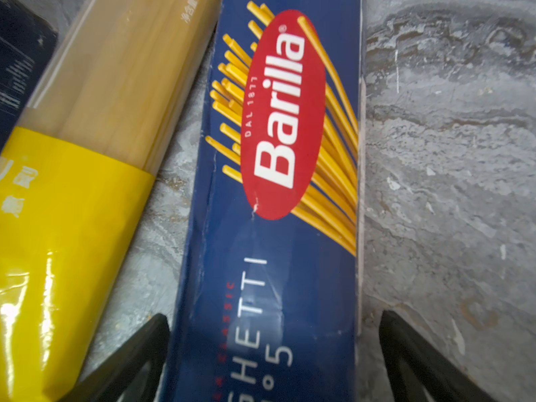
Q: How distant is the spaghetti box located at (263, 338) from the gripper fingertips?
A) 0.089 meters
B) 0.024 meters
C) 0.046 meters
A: B) 0.024 meters
